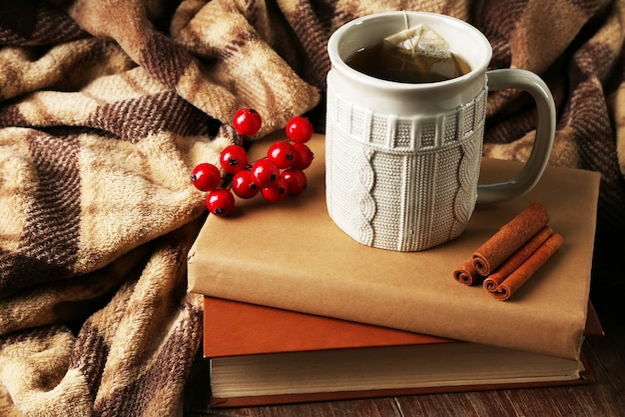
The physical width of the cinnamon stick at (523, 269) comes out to eight millimetres.
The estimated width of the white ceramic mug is one hundred twenty-four millimetres.
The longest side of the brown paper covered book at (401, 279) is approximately two hundred nine millimetres.
